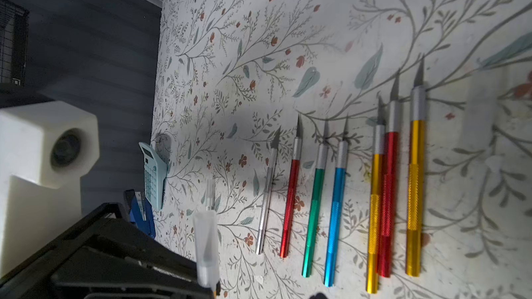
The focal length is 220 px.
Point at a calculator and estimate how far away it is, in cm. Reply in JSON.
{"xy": [155, 165], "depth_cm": 51.6}
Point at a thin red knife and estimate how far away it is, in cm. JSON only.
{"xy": [299, 126], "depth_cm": 22.5}
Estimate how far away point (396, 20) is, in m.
0.164
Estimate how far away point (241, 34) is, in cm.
32.0
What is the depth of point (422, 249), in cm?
14.4
